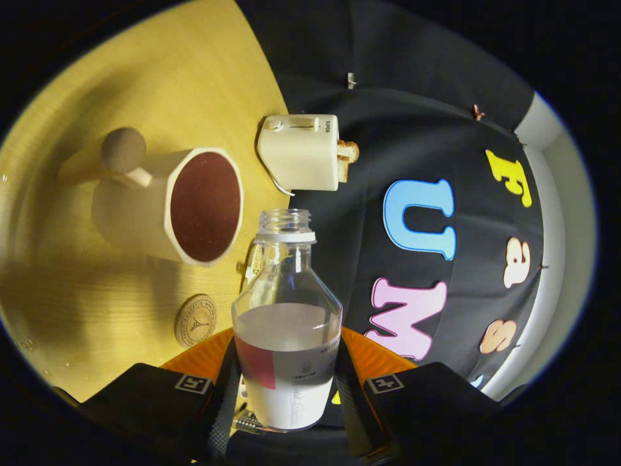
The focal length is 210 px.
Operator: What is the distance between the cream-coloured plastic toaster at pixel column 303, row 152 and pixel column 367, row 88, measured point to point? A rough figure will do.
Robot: 86 centimeters
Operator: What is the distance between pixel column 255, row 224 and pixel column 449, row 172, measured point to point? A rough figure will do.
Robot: 82 centimeters
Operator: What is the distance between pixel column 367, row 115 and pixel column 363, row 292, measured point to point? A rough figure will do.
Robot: 87 centimeters
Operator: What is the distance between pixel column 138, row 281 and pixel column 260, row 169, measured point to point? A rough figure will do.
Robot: 35 centimeters
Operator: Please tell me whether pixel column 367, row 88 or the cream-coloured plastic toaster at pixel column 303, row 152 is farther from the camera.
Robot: pixel column 367, row 88
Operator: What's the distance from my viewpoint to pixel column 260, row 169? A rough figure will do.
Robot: 42 centimeters
